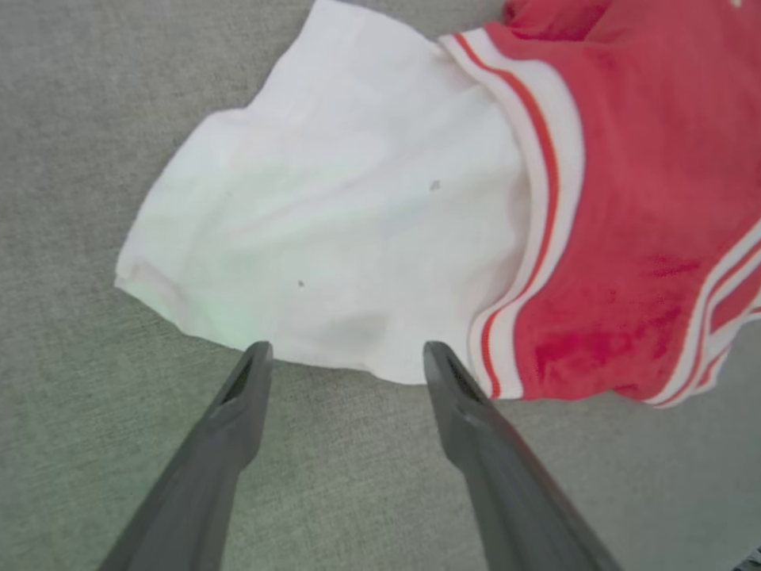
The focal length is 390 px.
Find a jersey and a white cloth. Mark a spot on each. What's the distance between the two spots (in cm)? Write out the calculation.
Jersey: pixel (668, 97), depth ≈ 10.6 cm
White cloth: pixel (326, 239), depth ≈ 11.3 cm
Gap across the image ≈ 10.4 cm
Depth gap = 11.3 − 10.6 = 0.7 cm
Total distance = √(gap across the image² + depth gap²) = √(10.4² + 0.7²) = 10.4 cm
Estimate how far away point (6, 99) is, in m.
0.119
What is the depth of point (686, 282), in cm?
14.1
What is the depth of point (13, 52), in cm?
12.2
